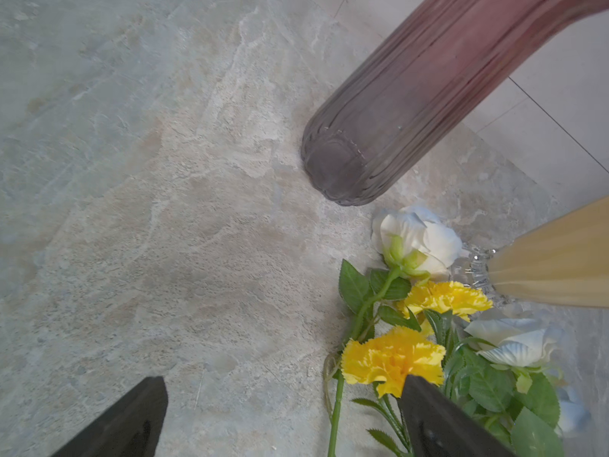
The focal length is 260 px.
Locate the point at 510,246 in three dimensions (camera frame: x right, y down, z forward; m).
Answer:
(0.218, 0.018, 0.291)

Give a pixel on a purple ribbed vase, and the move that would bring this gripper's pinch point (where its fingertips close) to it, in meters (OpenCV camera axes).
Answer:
(423, 103), offset (0.090, -0.136, 0.097)

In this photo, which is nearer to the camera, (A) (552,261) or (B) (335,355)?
(B) (335,355)

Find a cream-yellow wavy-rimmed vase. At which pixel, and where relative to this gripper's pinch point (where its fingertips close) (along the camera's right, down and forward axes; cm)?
(581, 269), offset (23.6, -2.2, 13.7)

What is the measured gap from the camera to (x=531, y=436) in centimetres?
24.1

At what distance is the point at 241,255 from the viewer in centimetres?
20.7

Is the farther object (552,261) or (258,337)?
(552,261)

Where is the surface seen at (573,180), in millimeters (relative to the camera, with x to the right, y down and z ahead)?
(529, -88, 555)

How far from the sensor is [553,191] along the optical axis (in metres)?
0.558

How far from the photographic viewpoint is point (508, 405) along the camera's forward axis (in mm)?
261

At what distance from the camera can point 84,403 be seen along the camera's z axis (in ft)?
0.438

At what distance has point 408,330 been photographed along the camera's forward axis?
196 millimetres

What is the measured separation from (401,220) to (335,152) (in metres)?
0.088

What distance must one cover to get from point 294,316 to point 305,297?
0.019 metres

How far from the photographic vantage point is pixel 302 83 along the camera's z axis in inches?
12.13

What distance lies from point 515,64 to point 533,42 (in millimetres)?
11

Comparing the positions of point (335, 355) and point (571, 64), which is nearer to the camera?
point (335, 355)

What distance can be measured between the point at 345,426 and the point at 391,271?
12.9 cm

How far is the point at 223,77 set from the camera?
0.256 metres
